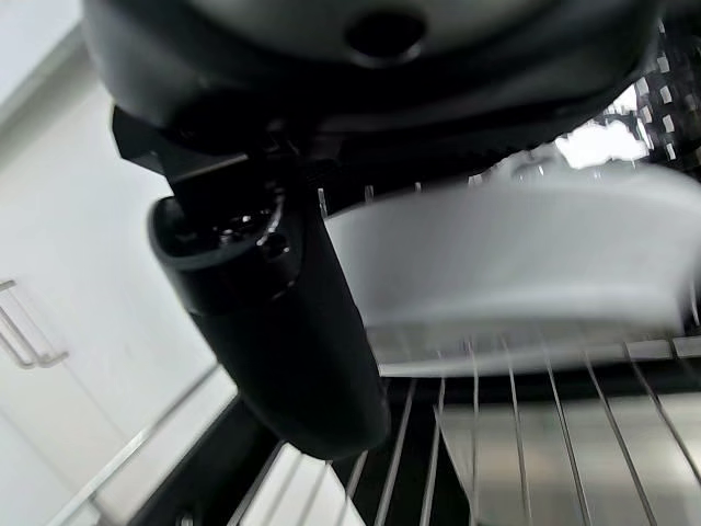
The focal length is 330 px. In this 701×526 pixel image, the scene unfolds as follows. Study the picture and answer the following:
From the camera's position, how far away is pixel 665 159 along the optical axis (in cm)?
15.8

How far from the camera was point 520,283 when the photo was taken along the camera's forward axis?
0.176 m

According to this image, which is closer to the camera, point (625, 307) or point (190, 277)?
point (190, 277)

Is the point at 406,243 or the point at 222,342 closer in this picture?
the point at 222,342

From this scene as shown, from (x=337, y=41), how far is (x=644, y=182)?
19.4cm

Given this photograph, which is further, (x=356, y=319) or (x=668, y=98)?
(x=668, y=98)

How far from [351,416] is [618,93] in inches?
3.48

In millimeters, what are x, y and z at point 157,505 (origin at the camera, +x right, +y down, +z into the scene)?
(-87, 105, 149)

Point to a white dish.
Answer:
(515,252)

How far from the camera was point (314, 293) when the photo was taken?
68 mm

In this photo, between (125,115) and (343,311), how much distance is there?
0.058m

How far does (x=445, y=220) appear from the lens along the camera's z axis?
16.3cm

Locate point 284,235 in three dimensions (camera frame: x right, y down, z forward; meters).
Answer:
(-0.012, -0.007, 0.061)

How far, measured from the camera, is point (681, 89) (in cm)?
14.4

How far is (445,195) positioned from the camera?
0.156 m

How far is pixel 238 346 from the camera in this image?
0.219 feet

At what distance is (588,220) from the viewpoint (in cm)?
17.0

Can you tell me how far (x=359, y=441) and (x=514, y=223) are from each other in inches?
5.29
